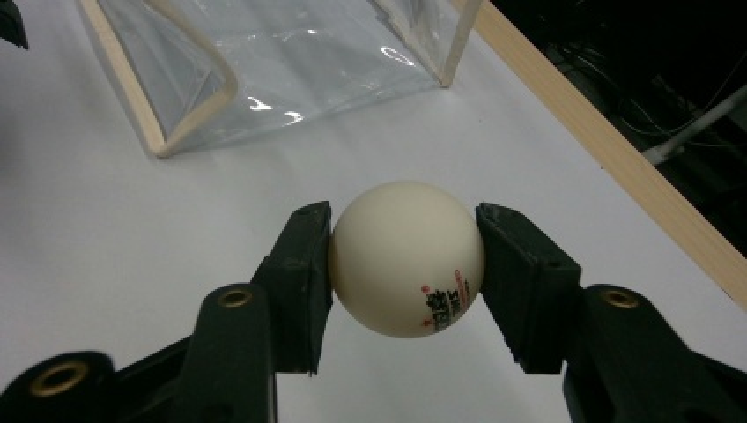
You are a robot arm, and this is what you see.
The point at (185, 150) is 0.0 centimeters above the table.
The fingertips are 12.2 centimeters off the table.
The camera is 21.7 centimeters above the table.
